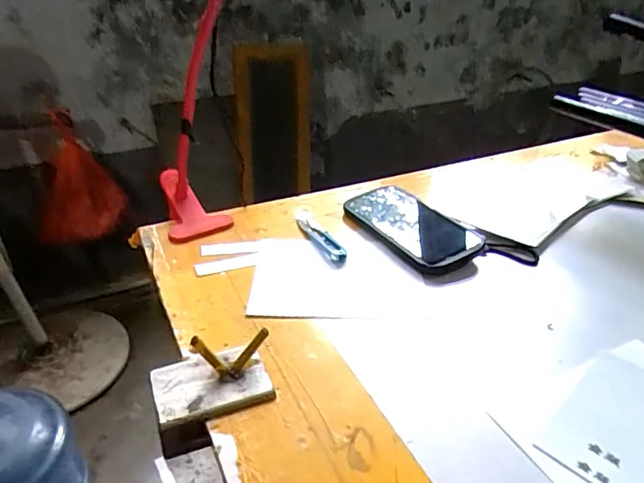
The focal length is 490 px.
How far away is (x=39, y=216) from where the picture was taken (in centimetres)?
139.3

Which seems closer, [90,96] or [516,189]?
[516,189]

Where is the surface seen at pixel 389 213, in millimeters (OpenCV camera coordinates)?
(81, -33, 593)

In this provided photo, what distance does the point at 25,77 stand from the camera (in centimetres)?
124.3

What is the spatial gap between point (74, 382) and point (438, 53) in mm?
1490

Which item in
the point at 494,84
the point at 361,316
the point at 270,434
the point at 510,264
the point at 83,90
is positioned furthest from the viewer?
the point at 494,84

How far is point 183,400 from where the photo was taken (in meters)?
0.344

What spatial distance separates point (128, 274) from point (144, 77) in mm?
588

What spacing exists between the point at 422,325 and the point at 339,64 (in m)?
1.244

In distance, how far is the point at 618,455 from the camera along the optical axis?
0.318 metres

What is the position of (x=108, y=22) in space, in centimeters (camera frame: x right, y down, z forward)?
(-56.8, -58.3, 131.4)

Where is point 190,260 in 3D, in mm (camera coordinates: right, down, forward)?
(-134, 20, 505)

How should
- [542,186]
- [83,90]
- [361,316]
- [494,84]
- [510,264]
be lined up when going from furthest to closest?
[494,84]
[83,90]
[542,186]
[510,264]
[361,316]

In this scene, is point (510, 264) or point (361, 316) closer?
point (361, 316)

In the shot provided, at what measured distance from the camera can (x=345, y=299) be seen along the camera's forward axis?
1.487 ft

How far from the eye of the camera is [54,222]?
1.400 m

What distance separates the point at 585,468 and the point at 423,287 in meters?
0.202

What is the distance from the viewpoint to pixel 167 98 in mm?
1399

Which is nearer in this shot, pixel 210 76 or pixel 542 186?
pixel 542 186

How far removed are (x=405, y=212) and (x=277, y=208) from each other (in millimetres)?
155

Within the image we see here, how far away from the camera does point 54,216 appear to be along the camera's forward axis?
1.389m

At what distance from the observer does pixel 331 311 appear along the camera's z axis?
43.7cm

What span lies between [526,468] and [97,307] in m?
1.448
